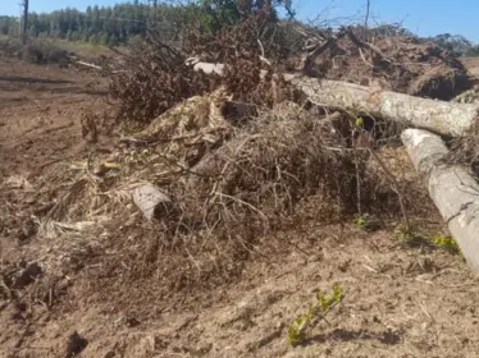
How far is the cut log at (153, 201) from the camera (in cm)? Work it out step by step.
Edge pixels: (138, 184), (163, 215)
Real size ~ 25.8 cm
Size in the image = sqrt((163 - 138)**2 + (215 - 184)**2) = 40 px
Focal length ~ 600 px
Distance = focal length * real size / size in the image = 600 * 25.8 / 40 = 387.0 cm
